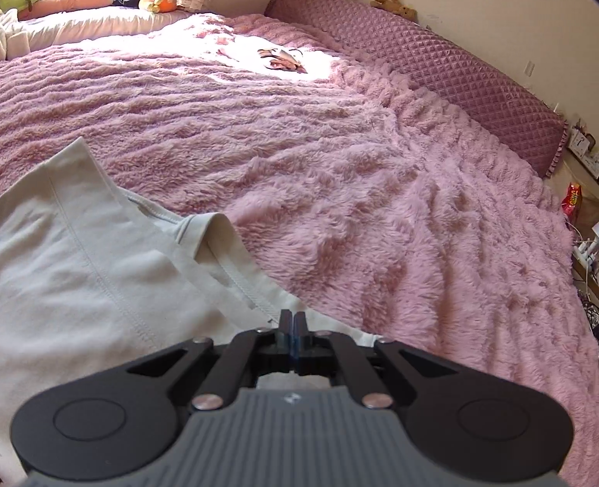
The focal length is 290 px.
Find which of point [326, 306] and the garment @ [84, 283] lies farther from the camera. Answer: point [326, 306]
Tell me how far into the scene point [403, 64] sits, measured from the camera. Give it in m. Answer: 1.308 metres
Where along the depth axis is point [220, 239], counting from the camera, in m? Answer: 0.223 metres
I wonder if point [189, 325] is further away from the camera than point [228, 146]. Answer: no
How far off is point [464, 269] from whoever took this picture, in m? Answer: 0.342 metres
How far would I have to move to get from point [403, 64] to the garment @ [84, 283] in a straight line, in m? Answer: 1.701 metres
